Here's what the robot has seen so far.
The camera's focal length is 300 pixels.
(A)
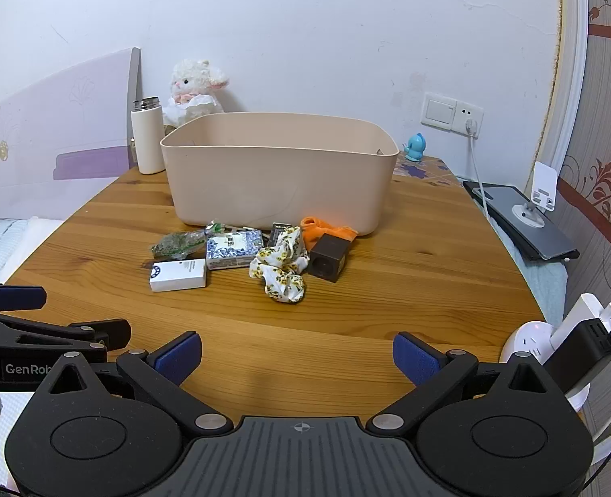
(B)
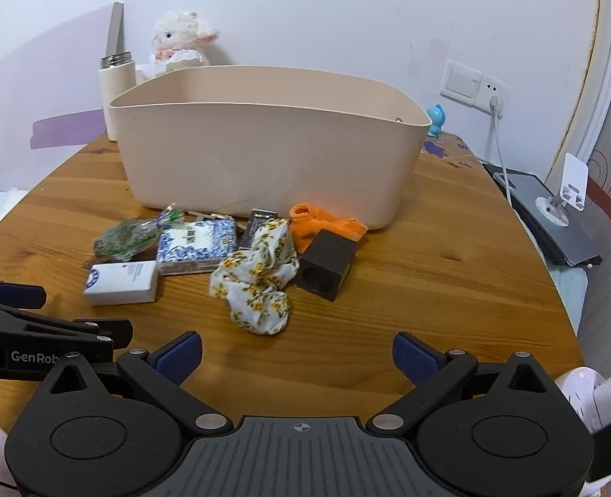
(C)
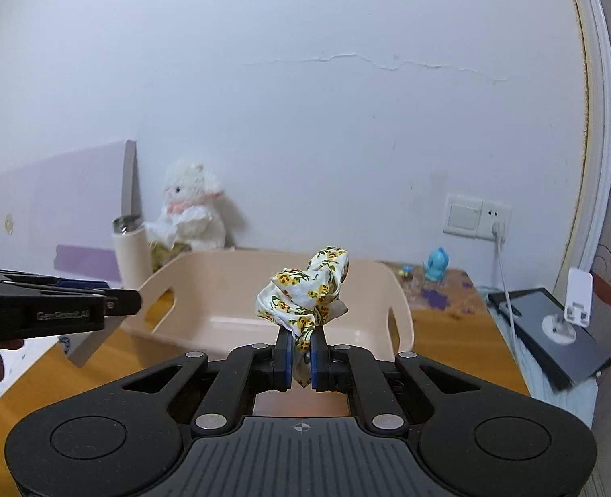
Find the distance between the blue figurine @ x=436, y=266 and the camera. Roughly 58.6 centimeters
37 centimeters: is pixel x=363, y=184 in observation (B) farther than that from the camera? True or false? False
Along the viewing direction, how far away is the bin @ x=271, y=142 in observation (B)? Roughly 21.6 centimeters
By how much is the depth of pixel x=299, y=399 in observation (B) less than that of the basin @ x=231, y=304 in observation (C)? 27.7 centimeters
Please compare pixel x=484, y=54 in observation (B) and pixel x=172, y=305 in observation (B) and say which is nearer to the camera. Pixel x=172, y=305 in observation (B)
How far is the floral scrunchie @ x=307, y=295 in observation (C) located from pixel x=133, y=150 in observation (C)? Roughly 76.6 centimeters
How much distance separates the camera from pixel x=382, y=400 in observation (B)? Roughly 17.1 centimeters
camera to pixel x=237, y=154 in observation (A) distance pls Roughly 30.9 centimeters
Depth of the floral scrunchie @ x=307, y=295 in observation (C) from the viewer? Roughly 13.3 centimeters
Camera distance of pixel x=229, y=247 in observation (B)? Roughly 22.8 centimeters
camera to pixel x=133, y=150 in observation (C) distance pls Roughly 67.6 centimeters
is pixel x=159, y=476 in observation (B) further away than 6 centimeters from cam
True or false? False
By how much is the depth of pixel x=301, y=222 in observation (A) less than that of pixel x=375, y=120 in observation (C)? 22.4 centimeters
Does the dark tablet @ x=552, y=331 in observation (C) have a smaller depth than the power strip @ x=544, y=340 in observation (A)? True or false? False
